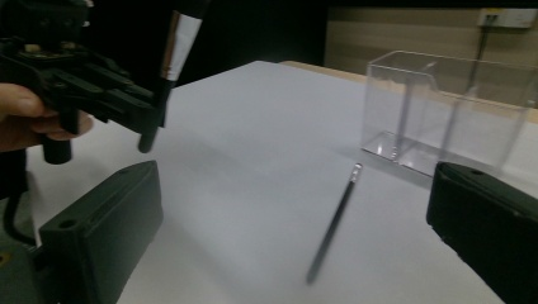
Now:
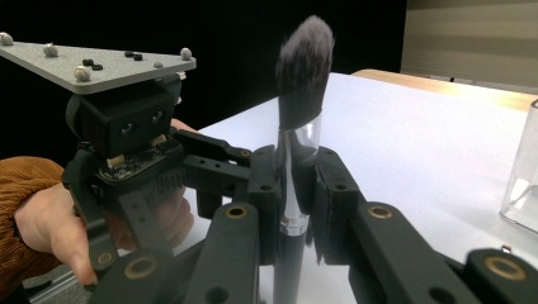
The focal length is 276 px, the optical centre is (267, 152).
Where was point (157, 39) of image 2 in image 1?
hidden
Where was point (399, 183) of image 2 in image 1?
[297, 132]
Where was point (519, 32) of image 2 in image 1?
[411, 48]
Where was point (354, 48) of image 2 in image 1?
[283, 47]
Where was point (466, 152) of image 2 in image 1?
[348, 113]
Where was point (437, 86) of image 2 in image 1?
[340, 74]
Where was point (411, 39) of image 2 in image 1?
[334, 47]
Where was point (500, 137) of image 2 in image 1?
hidden
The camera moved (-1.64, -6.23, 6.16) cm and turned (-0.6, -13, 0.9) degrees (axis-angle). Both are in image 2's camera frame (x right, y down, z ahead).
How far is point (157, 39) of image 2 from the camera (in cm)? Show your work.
Match in image 1: hidden, so can't triangulate
Depth by eye: about 70.8 cm
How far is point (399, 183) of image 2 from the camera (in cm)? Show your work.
Match in image 1: (297, 132)
Lens distortion: small
Corrected for the turn = (297, 132) rotated by (0.6, 13, -0.9) degrees = (363, 127)
Shift in y = 127 - 183 = -56 px
Pixels from centre = 127 - 152 = -25 px
Depth = (focal length * move down - pixels from centre * move ahead) / shift = (276 * (-6.23) - (-25) * 6.16) / (-56) = (-1719.48 - (-154)) / (-56) = -1565.48 / (-56) = 28.0 cm
